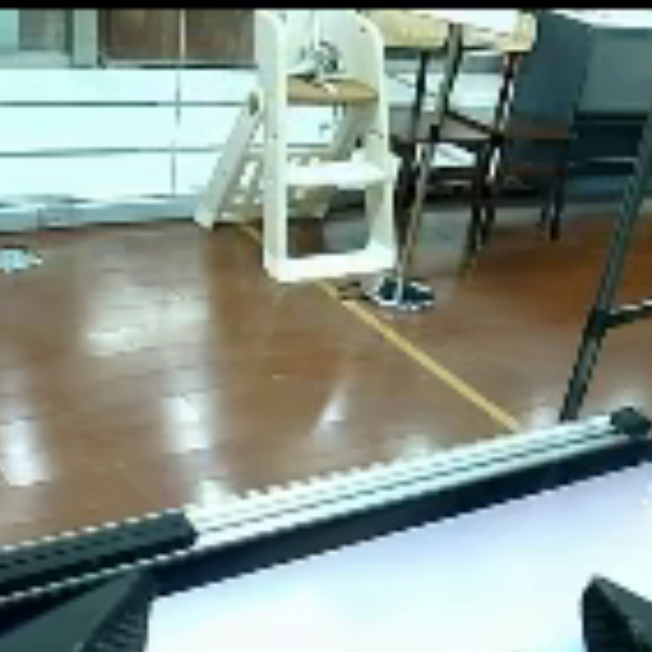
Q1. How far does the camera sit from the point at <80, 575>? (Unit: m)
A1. It's 1.002m away.

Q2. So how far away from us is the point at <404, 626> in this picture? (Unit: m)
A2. 0.147m or so.

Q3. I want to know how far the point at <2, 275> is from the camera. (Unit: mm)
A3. Approximately 3132mm.

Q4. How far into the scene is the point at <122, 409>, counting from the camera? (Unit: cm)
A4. 255.6cm.

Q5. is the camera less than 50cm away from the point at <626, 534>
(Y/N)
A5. N

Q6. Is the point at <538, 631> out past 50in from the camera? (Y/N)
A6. N

